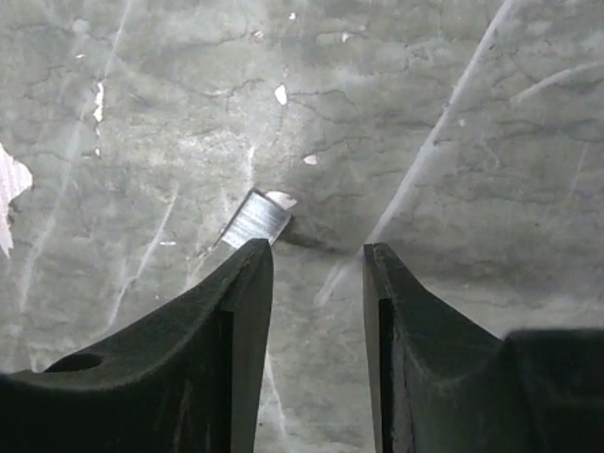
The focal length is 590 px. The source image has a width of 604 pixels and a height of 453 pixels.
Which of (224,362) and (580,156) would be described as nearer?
(224,362)

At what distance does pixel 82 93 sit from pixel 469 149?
0.324ft

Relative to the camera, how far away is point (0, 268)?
18.9 centimetres

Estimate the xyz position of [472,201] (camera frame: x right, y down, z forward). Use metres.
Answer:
(0.042, -0.006, 0.144)

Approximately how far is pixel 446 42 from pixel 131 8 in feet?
0.244

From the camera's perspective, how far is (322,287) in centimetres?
16.5

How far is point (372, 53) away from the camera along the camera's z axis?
0.132 metres

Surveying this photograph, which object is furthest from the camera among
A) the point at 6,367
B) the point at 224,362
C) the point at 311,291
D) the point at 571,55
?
the point at 6,367

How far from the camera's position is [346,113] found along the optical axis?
0.140 metres

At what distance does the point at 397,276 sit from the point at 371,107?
0.146ft

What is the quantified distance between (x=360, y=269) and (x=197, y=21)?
0.076 m

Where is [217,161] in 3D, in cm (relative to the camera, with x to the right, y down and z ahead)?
(-2.2, -1.7, 15.4)

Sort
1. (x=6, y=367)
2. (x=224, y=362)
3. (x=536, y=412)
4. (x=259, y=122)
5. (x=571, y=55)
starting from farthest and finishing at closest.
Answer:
(x=6, y=367) → (x=259, y=122) → (x=571, y=55) → (x=224, y=362) → (x=536, y=412)

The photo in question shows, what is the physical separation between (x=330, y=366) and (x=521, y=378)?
0.148m

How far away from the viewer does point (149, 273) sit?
0.177 meters

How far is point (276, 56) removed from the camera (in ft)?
0.450

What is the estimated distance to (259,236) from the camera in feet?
0.526

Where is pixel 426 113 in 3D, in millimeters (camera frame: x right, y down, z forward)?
(29, -26, 136)

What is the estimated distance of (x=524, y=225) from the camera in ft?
0.470

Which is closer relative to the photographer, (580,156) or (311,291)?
(580,156)

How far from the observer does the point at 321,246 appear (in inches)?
6.27

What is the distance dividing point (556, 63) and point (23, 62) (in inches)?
5.13

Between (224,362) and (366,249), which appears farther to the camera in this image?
(366,249)
